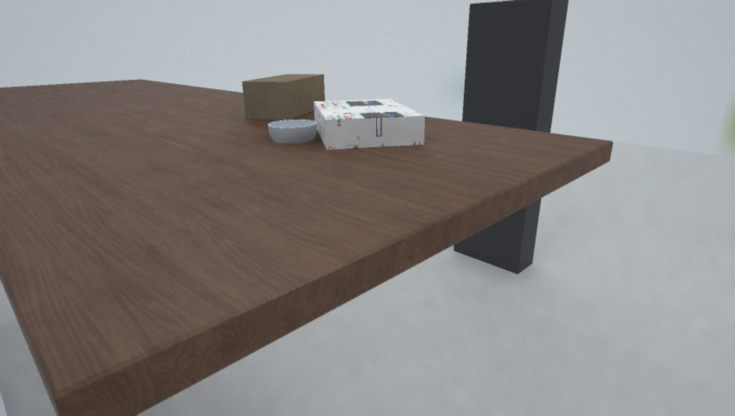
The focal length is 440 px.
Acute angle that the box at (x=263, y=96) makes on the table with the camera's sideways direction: 76 deg
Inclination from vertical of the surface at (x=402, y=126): 0 deg
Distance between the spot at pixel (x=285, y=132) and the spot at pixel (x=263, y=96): 22cm
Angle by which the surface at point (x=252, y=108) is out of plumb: 0 deg
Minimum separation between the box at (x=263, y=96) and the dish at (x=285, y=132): 13cm
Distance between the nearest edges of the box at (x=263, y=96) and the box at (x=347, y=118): 8cm
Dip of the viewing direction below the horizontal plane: 21 deg
